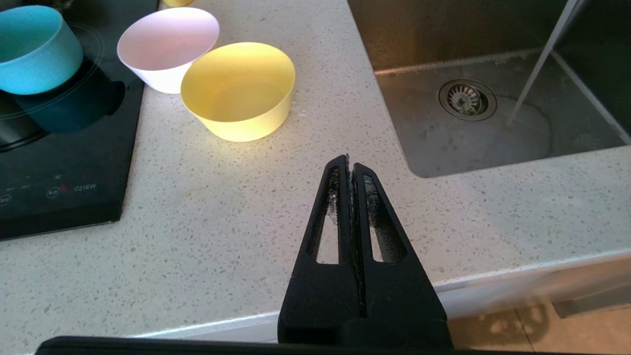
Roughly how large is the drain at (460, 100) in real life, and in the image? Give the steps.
Real size: about 11.4 cm
Endpoints: (439, 100), (496, 100)
Size in the image = 496 - 439 = 57 px
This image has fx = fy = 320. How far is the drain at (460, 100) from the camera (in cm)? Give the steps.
Depth = focal length * real size / size in the image = 320 * 11.4 / 57 = 64.0 cm
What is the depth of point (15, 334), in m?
0.26
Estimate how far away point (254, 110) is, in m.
0.37
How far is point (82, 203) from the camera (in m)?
0.32
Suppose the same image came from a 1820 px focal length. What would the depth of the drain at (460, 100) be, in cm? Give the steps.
Depth = focal length * real size / size in the image = 1820 * 11.4 / 57 = 364.0 cm
